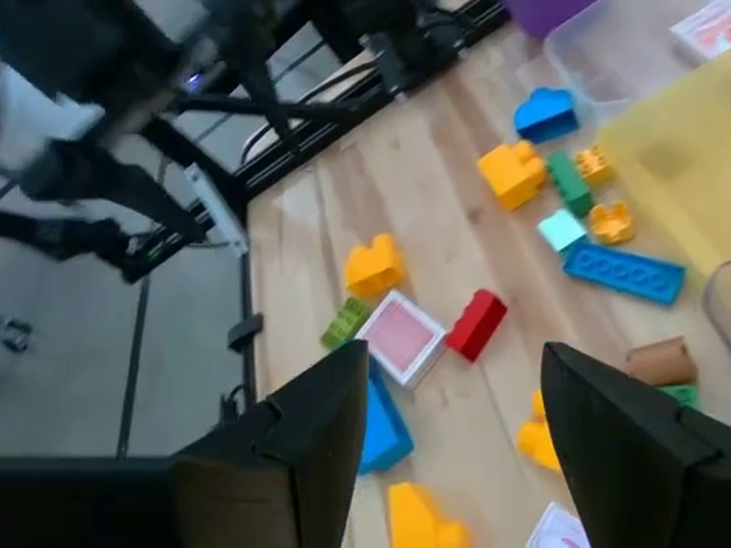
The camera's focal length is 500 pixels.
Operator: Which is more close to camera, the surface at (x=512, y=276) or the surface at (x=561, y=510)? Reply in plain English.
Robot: Between the surface at (x=561, y=510) and the surface at (x=512, y=276), the nearer to the camera turns out to be the surface at (x=561, y=510).
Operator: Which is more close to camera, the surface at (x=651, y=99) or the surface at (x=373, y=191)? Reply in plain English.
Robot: Between the surface at (x=373, y=191) and the surface at (x=651, y=99), the nearer to the camera turns out to be the surface at (x=651, y=99).
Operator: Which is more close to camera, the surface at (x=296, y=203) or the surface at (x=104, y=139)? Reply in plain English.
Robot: Between the surface at (x=104, y=139) and the surface at (x=296, y=203), the nearer to the camera turns out to be the surface at (x=104, y=139).
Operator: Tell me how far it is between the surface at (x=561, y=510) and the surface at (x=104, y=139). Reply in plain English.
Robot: The real-world distance between the surface at (x=561, y=510) and the surface at (x=104, y=139) is approximately 38.6 centimeters.
